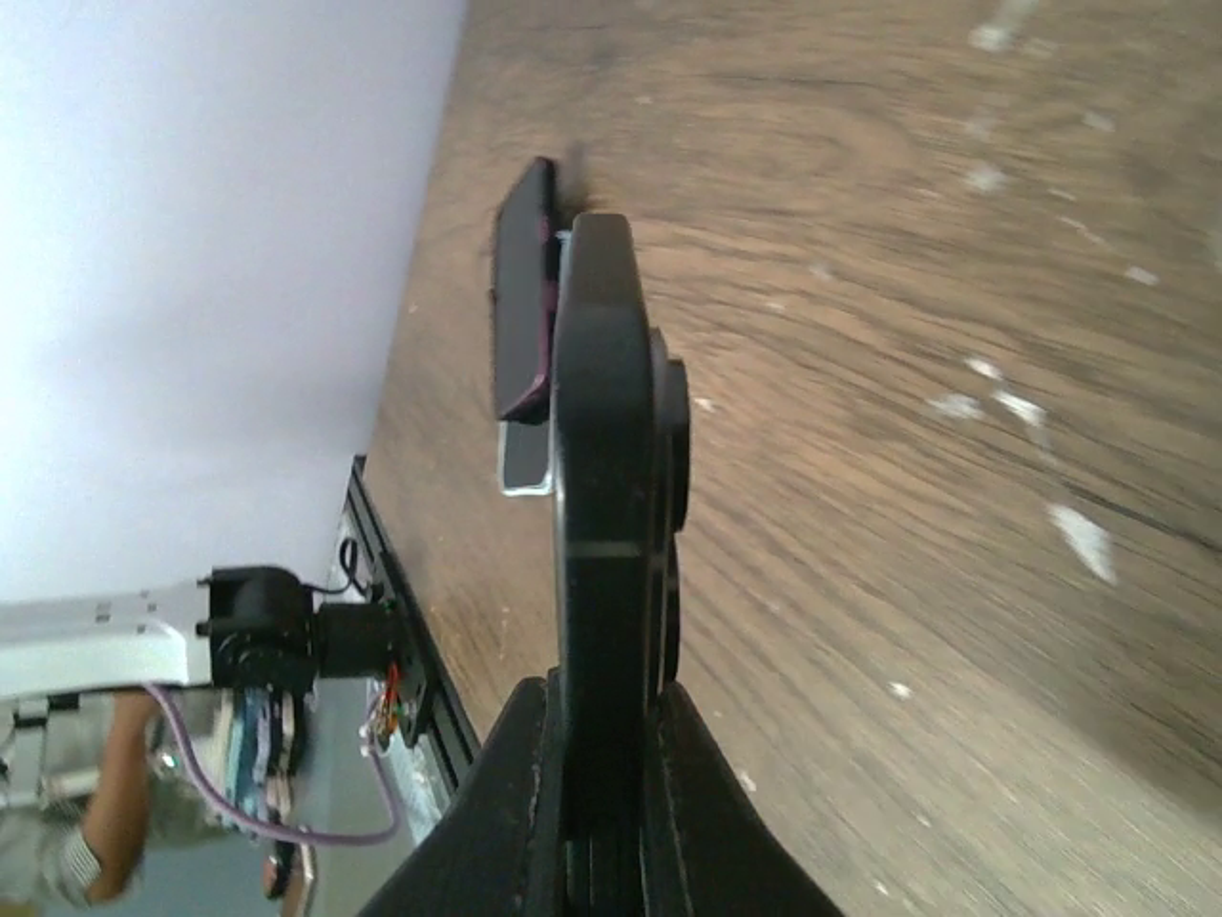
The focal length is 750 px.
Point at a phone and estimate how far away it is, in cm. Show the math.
Position in the image: (524, 237)
Edge pixels: (525, 172), (525, 423)
Size in pixels = 423 − 172 = 251 px
True size ≈ 15.5 cm
Depth = focal length × true size / size in pixels = 750 × 15.5 / 251 = 46.3 cm
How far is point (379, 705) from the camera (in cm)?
63.3
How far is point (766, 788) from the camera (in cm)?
26.2
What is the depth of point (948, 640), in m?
0.210
